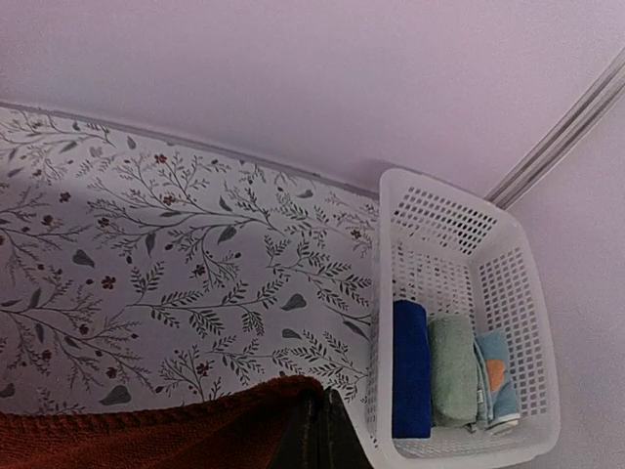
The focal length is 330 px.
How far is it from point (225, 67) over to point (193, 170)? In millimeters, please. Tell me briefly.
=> Roughly 147 mm in a straight line.
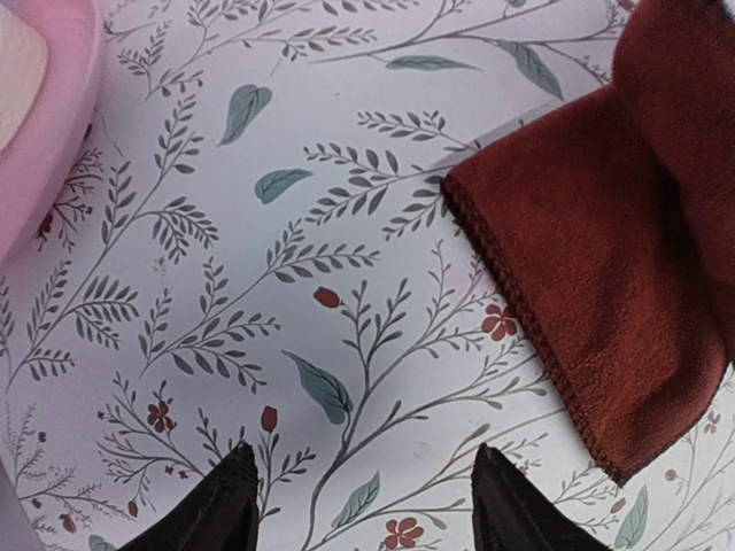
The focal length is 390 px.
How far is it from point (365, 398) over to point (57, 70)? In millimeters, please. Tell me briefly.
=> Roughly 237 mm in a straight line.
